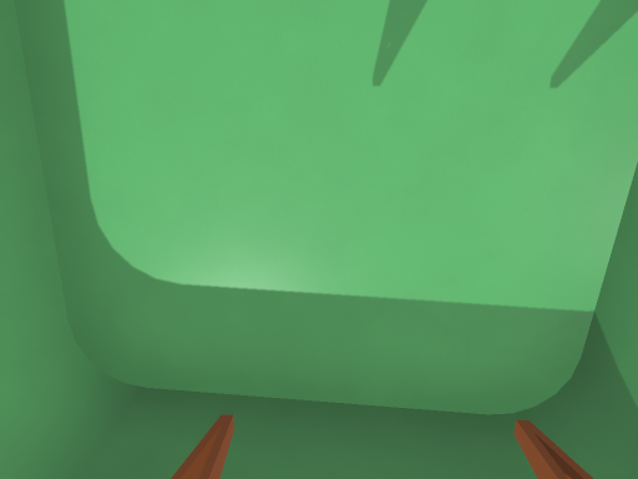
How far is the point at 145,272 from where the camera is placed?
0.634 feet

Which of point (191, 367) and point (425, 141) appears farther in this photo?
point (191, 367)

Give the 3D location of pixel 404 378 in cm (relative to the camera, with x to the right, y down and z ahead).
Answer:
(4.6, 7.5, 20.3)

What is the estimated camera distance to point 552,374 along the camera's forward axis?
19.7 cm

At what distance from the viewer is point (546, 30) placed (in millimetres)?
152

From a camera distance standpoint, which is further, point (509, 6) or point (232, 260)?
point (232, 260)

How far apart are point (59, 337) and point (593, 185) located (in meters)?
0.272

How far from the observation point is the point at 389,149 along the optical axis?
169 millimetres

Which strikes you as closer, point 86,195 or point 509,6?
point 509,6

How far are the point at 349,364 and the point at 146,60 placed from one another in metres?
0.176

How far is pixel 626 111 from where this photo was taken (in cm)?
15.9

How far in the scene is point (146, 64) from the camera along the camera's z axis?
16.4 centimetres

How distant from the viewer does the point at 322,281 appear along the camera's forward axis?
7.44 inches

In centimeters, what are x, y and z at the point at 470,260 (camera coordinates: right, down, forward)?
(7.3, 1.0, 18.1)

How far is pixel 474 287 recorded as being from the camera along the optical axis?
0.185 metres

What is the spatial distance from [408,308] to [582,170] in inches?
3.94

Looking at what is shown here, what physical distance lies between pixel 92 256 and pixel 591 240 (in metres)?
0.243

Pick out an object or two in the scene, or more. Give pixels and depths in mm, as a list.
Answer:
- bin (318, 236): 182 mm
